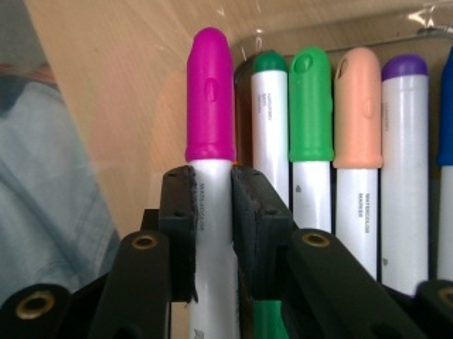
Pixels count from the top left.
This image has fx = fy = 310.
Operator: Is the magenta-capped marker near (211, 143)'s width bigger than 1 in? (yes/no)
Robot: No
